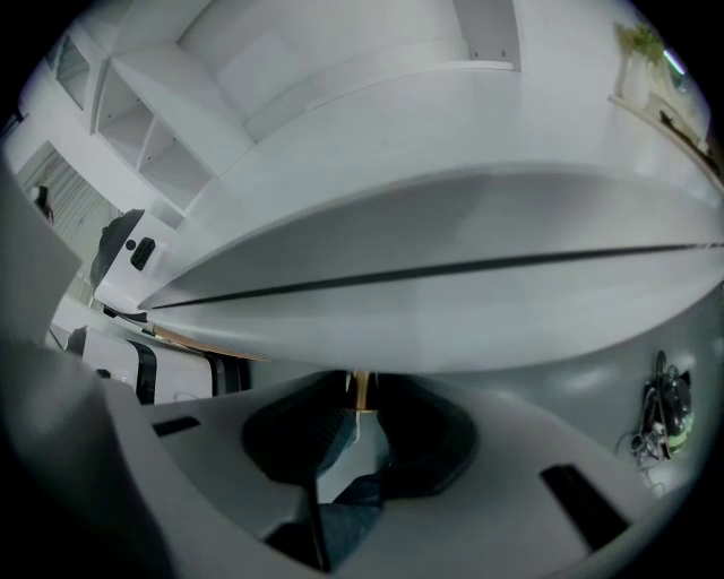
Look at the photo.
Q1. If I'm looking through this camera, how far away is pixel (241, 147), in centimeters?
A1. 37.3

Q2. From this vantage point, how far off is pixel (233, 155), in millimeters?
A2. 353

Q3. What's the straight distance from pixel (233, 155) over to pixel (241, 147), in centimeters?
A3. 5.2

